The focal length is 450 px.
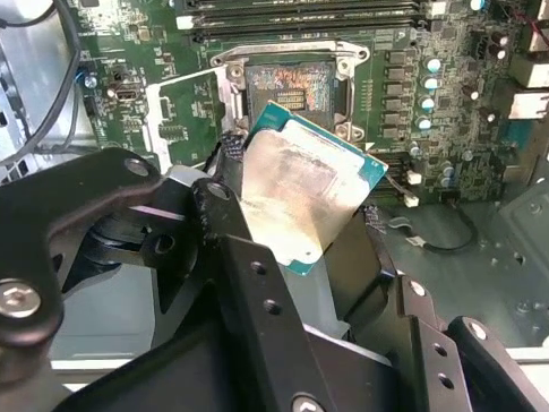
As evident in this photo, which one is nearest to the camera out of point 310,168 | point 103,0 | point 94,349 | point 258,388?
point 258,388

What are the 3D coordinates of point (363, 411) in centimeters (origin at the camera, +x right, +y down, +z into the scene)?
(1.5, 3.5, 7.5)

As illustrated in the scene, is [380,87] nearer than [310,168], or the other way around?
[310,168]

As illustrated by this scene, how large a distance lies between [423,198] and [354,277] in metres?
0.24

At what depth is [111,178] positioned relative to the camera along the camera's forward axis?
3.73 inches

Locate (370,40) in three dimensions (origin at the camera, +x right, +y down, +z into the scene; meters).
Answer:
(0.061, -0.105, 0.289)

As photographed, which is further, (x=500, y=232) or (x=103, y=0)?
(x=500, y=232)

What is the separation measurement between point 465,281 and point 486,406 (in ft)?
0.68

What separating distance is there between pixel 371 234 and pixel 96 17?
0.24m

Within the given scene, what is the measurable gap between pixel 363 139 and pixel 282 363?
10.88 inches

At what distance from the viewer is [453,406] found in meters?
0.08

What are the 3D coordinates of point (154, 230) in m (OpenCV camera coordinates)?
(-0.028, 0.006, 0.105)

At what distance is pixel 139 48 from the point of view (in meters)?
0.29

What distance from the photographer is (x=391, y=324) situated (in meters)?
0.11

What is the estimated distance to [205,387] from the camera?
0.07 metres

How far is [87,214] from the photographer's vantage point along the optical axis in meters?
0.08

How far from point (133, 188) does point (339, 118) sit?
0.783ft

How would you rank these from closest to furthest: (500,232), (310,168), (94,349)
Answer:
(310,168), (94,349), (500,232)

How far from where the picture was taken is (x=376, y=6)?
277 millimetres

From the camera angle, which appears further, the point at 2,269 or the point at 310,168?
the point at 310,168

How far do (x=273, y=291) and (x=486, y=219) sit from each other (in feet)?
0.96

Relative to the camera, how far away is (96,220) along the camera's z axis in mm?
88

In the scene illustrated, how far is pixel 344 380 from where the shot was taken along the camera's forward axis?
0.261 feet
